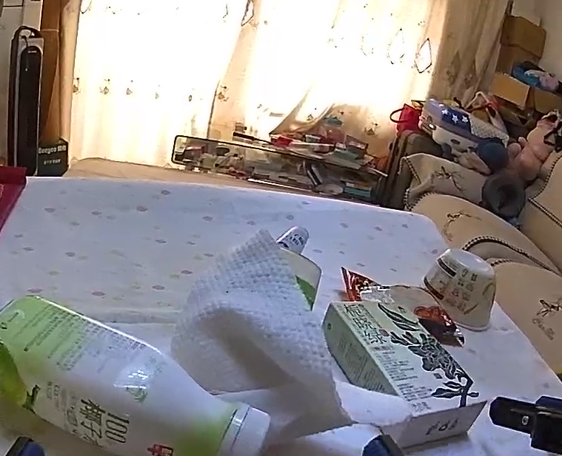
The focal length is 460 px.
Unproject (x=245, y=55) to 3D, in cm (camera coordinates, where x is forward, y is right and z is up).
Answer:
(272.9, -18.1, 110.1)

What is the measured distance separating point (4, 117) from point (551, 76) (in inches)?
122.36

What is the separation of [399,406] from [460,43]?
3086mm

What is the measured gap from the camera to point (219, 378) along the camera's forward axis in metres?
0.22

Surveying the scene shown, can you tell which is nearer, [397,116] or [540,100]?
[540,100]

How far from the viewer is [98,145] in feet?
9.07

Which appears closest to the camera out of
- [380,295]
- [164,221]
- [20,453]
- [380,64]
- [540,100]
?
[20,453]

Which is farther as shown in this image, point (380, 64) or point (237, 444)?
point (380, 64)

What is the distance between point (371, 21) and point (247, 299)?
2882mm

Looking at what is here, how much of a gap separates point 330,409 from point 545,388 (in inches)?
10.95

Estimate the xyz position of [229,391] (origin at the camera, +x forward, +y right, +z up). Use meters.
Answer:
(0.219, -0.025, -0.083)

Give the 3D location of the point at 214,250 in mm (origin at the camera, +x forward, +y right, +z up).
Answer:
(434, -64, -21)

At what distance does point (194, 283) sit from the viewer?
0.36 m

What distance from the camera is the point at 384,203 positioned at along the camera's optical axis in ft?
8.78

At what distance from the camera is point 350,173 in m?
2.72

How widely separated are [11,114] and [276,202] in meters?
2.15

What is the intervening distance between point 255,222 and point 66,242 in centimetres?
20.6

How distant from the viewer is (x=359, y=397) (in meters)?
0.21

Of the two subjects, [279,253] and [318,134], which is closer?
[279,253]

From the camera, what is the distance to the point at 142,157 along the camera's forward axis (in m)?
2.84

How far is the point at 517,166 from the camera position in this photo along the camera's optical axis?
2280 millimetres

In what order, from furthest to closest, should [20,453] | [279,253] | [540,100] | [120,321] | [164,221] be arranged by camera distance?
[540,100], [164,221], [120,321], [279,253], [20,453]

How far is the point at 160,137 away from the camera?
9.270 ft
